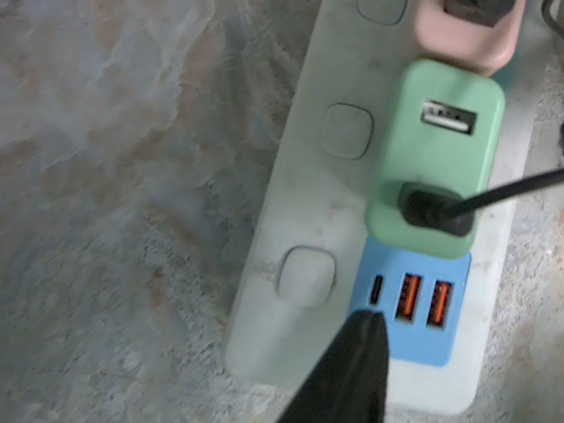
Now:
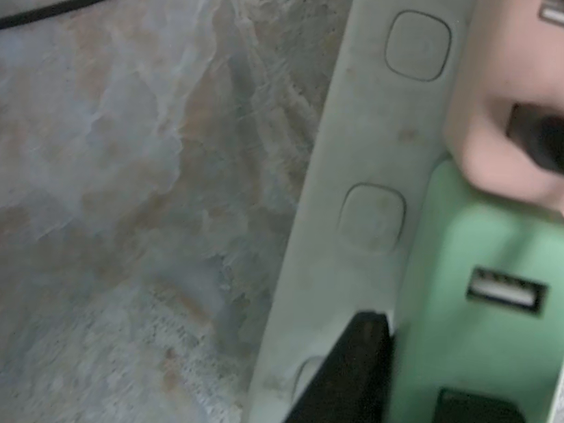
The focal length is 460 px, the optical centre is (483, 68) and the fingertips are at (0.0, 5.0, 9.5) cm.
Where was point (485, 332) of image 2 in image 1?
[434, 147]
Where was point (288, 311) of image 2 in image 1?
[276, 207]
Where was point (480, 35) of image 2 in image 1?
out of view
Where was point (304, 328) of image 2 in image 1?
[289, 220]
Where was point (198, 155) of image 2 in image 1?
[194, 98]
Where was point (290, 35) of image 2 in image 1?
[277, 1]
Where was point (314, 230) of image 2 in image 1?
[299, 140]
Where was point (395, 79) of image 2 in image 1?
[365, 22]
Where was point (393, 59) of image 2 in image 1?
[363, 7]
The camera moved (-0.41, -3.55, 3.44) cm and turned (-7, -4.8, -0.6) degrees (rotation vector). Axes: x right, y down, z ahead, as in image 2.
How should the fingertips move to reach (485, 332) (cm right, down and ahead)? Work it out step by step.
Same point in image 1: (434, 147)
Lens distortion: small
Corrected for the turn = (434, 147) rotated by (7, 4.8, 0.6) degrees = (473, 89)
Parallax in y = 89 - 332 = -243 px
Pixels from centre = 89 - 68 = 21 px
Depth = (focal length × move down - pixels from centre × move ahead) / parallax = (460 × (-3.55) - 21 × 3.44) / (-243) = (-1633 - 72.24) / (-243) = -1705.24 / (-243) = 7.0 cm
Right of the camera ≈ 0.0 cm
Down from the camera ≈ 3.8 cm
From the fingertips = (right, down, depth) - fingertips = (0.0, 3.8, 7.0) - (0.0, 5.0, 9.5) = (0.0, -1.2, -2.5) cm
Is that point where the fingertips would close? no
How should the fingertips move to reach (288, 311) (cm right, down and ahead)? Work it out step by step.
Same point in image 1: (276, 207)
Lens distortion: small
Corrected for the turn = (276, 207) rotated by (7, 4.8, 0.6) degrees = (325, 142)
Parallax in y = 142 - 311 = -169 px
Pixels from centre = 142 - 68 = 74 px
Depth = (focal length × move down - pixels from centre × move ahead) / parallax = (460 × (-3.55) - 74 × 3.44) / (-169) = (-1633 - 254.56) / (-169) = -1887.56 / (-169) = 11.2 cm
Right of the camera ≈ -4.7 cm
Down from the camera ≈ 5.5 cm
From the fingertips = (right, down, depth) - fingertips = (-4.7, 5.5, 11.2) - (0.0, 5.0, 9.5) = (-4.7, 0.5, 1.7) cm
Is that point where the fingertips would close? maybe
